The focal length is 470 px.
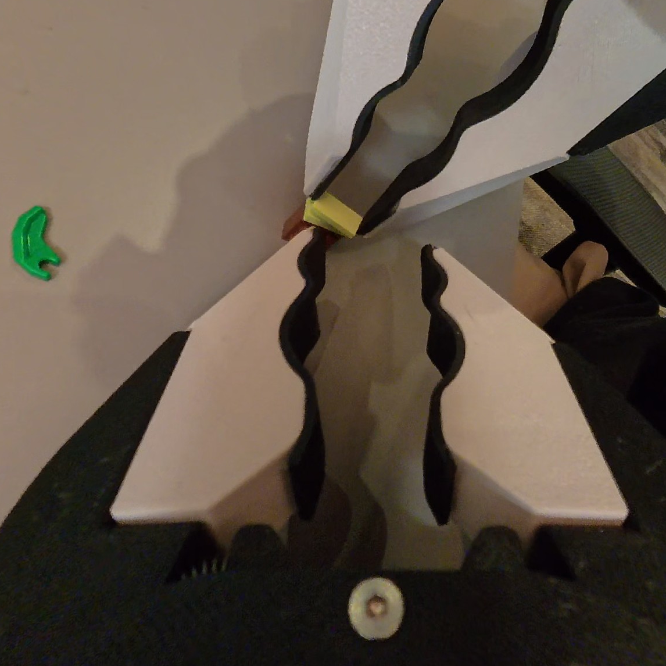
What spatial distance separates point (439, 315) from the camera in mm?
102

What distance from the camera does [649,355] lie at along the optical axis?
185 millimetres

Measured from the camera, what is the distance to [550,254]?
1.402 feet

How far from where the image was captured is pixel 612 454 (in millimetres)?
69

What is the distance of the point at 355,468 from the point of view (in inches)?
6.07

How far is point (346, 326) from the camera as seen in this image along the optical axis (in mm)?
166

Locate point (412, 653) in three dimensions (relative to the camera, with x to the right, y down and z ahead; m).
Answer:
(0.009, 0.032, 0.050)

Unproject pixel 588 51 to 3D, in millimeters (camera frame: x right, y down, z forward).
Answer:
(54, -59, 87)

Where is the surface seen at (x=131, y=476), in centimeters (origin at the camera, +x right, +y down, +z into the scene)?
(-2.8, 2.0, 7.4)

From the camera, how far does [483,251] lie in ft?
0.703

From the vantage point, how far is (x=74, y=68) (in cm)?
14.1

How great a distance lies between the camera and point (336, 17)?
0.099 metres
